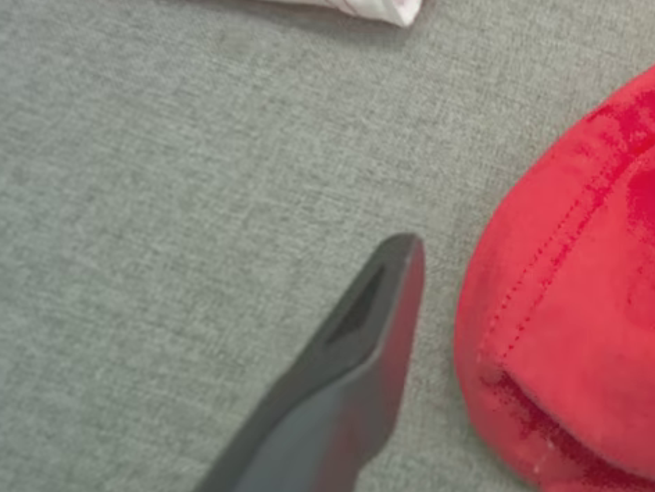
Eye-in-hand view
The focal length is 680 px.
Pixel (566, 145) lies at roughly 13 cm from the camera.
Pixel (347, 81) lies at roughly 16 cm from the camera.
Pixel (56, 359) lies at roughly 13 cm from the camera.
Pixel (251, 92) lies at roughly 16 cm from the camera.
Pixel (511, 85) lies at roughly 16 cm from the camera.
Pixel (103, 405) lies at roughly 13 cm from the camera.
